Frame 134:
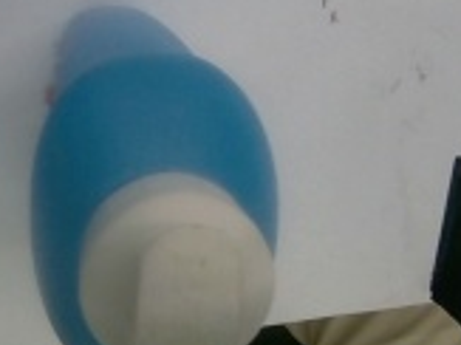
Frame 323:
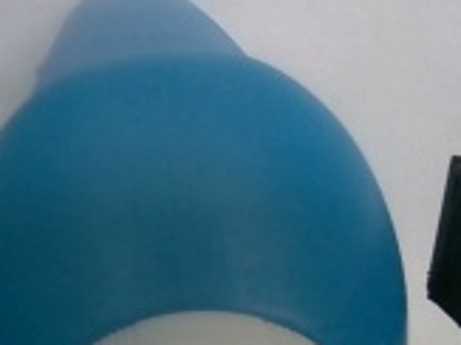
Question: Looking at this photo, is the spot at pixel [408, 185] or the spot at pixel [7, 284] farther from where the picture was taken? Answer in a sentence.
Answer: Of the pair the spot at pixel [408, 185] and the spot at pixel [7, 284], the one farther out is the spot at pixel [408, 185].

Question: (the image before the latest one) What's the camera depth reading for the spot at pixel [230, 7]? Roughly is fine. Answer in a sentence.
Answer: The scene depth at the spot at pixel [230, 7] is 28 centimetres.

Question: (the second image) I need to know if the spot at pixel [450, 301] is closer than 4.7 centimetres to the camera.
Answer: no

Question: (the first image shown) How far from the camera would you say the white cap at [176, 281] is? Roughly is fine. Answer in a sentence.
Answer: Measured from the camera, the white cap at [176, 281] is 9 centimetres away.

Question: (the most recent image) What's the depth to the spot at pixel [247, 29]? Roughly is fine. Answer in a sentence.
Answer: Measured from the camera, the spot at pixel [247, 29] is 22 centimetres away.

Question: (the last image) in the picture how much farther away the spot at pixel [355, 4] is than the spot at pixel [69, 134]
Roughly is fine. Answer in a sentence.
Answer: The difference in camera distance, the spot at pixel [355, 4] minus the spot at pixel [69, 134], is 16 centimetres.

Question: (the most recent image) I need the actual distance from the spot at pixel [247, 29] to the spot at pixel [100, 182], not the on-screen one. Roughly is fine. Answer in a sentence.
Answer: The distance of the spot at pixel [247, 29] from the spot at pixel [100, 182] is about 17 centimetres.

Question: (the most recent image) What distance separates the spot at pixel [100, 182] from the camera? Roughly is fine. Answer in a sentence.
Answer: The range from the camera to the spot at pixel [100, 182] is 6 centimetres.

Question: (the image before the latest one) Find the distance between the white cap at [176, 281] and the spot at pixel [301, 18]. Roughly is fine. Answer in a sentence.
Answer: The distance separating the white cap at [176, 281] and the spot at pixel [301, 18] is roughly 22 centimetres.

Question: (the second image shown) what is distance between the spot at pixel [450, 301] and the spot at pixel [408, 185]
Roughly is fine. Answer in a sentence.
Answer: distance from the spot at pixel [450, 301] to the spot at pixel [408, 185] is roughly 15 centimetres

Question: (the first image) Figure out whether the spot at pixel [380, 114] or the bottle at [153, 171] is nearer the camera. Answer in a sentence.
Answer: Of the spot at pixel [380, 114] and the bottle at [153, 171], the one nearer the lens is the bottle at [153, 171].

